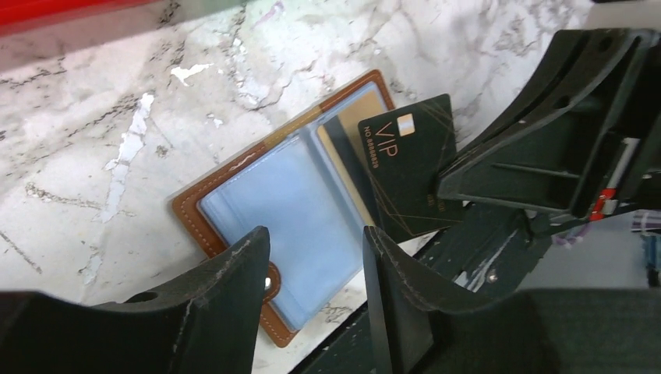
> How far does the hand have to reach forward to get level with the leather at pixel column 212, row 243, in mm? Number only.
7
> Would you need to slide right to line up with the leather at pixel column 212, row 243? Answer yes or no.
no
